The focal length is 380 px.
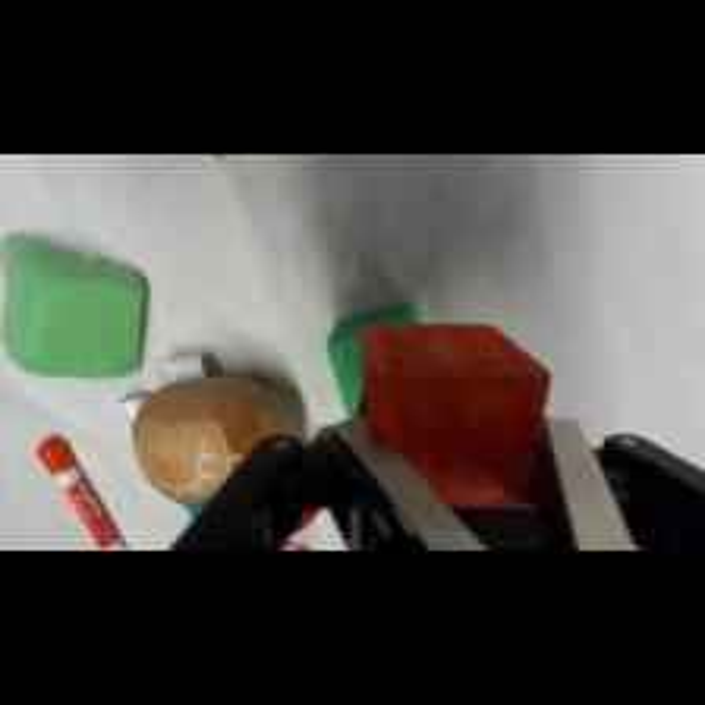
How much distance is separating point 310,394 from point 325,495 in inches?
7.00

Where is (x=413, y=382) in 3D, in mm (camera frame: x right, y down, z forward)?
(17, 7, 106)

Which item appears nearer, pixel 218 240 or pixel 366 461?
pixel 366 461

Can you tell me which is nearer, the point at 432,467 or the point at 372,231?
the point at 432,467

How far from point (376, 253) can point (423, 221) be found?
0.036 m

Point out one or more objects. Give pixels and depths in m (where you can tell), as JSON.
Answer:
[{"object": "red cube", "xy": [454, 407], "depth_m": 0.108}, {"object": "light-green block", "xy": [70, 306], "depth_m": 0.236}, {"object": "green cube", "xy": [357, 354]}]

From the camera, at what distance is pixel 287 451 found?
0.106 metres

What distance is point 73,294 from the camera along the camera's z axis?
0.234 m

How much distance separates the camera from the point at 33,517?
1.115ft

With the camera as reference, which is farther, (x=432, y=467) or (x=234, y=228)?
(x=234, y=228)

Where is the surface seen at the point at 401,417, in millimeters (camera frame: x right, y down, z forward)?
(13, 17, 109)

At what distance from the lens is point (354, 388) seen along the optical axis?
0.226m

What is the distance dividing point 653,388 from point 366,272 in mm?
216

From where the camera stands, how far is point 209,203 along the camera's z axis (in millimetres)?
248

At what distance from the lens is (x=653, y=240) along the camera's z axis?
23.7 cm

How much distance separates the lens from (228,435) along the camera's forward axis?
218 mm

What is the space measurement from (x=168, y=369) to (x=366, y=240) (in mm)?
160

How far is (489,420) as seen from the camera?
0.357ft
